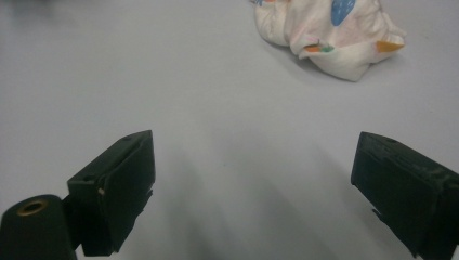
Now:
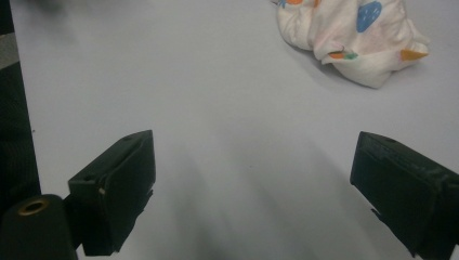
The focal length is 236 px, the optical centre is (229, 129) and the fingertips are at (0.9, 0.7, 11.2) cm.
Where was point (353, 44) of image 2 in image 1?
[329, 38]
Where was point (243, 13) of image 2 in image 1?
[220, 12]
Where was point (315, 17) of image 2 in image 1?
[290, 12]
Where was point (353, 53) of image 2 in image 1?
[329, 46]
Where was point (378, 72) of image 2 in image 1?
[355, 64]
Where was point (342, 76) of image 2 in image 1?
[320, 70]
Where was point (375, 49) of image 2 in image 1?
[351, 41]
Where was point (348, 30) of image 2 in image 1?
[322, 23]
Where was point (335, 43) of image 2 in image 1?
[310, 37]
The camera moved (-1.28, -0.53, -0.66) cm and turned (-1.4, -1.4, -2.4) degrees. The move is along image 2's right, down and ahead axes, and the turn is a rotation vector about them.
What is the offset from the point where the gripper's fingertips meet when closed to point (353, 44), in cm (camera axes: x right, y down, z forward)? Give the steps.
Same point in image 1: (329, 38)
Lens distortion: small
Without the rotation = (329, 38) rotated by (1.4, 1.4, 2.4) degrees = (341, 35)
Disparity in x = 341 - 353 = -12 px
Pixels from centre = 341 - 229 = 112 px
Depth = (focal length * move right - pixels from centre * move ahead) / disparity = (236 * (-1.28) - 112 * (-0.66)) / (-12) = (-302.08 - (-73.92)) / (-12) = -228.16 / (-12) = 19.0 cm
Right of the camera = (x - centre x) * depth / focal length = (353 - 229) * 19.0 / 236 = 10.0 cm
Down from the camera = (y - centre y) * depth / focal length = (44 - 129) * 19.0 / 236 = -6.8 cm
From the fingertips = (right, down, depth) - fingertips = (10.0, -6.8, 19.0) - (0.9, 0.7, 11.2) = (9.1, -7.5, 7.8) cm
Between the fingers? no
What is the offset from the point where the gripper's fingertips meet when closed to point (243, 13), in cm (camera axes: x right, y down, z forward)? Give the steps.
Same point in image 1: (220, 12)
Lens distortion: small
Without the rotation = (220, 12) rotated by (1.4, 1.4, 2.4) degrees = (231, 5)
Disparity in x = 231 - 243 = -12 px
Pixels from centre = 231 - 229 = 2 px
Depth = (focal length * move right - pixels from centre * move ahead) / disparity = (236 * (-1.28) - 2 * (-0.66)) / (-12) = (-302.08 - (-1.32)) / (-12) = -300.76 / (-12) = 25.1 cm
Right of the camera = (x - centre x) * depth / focal length = (243 - 229) * 25.1 / 236 = 1.5 cm
Down from the camera = (y - centre y) * depth / focal length = (13 - 129) * 25.1 / 236 = -12.3 cm
From the fingertips = (right, down, depth) - fingertips = (1.5, -12.3, 25.1) - (0.9, 0.7, 11.2) = (0.6, -13.0, 13.9) cm
Between the fingers? no
